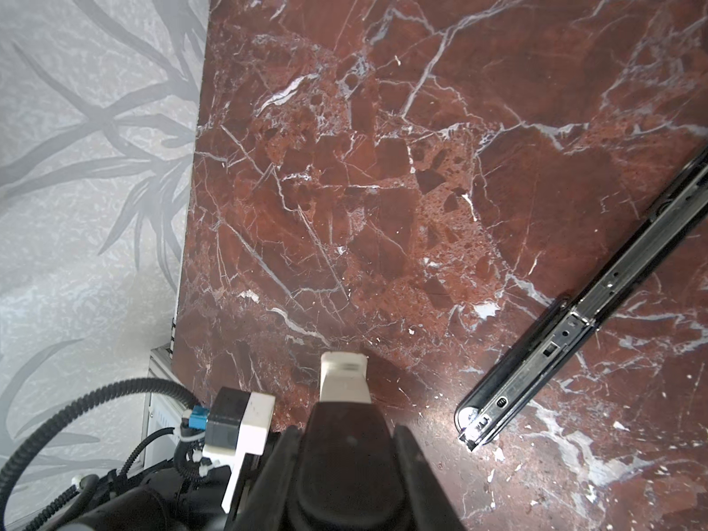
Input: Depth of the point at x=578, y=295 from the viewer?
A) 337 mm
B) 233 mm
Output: B
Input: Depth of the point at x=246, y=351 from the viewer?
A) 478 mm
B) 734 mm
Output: A
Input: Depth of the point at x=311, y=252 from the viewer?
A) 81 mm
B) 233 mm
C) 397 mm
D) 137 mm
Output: C
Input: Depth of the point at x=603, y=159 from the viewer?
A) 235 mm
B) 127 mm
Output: A
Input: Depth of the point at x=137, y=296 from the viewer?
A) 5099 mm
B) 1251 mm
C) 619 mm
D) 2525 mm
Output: C
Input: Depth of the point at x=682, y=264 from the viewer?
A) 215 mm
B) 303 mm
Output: A
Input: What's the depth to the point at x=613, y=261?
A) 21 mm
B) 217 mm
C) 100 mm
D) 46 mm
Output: B
